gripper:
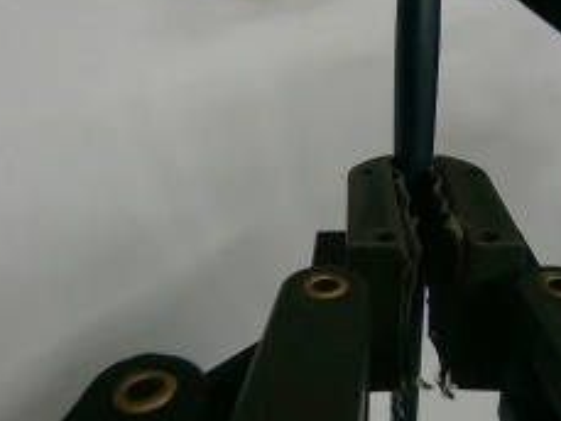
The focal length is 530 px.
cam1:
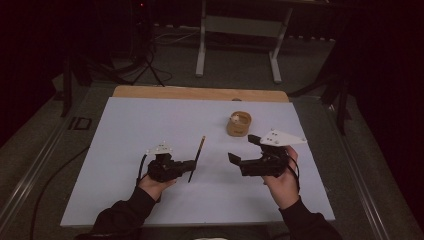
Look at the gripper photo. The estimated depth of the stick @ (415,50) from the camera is 8.3 cm.
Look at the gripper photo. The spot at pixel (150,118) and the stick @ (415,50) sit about 15.5 cm from each other.
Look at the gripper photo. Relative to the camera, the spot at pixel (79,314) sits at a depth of 16.4 cm.
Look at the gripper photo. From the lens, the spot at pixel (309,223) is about 21.3 cm away.
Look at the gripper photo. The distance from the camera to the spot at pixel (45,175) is 18.9 cm.
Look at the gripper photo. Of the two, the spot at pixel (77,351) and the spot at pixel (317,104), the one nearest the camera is the spot at pixel (77,351).
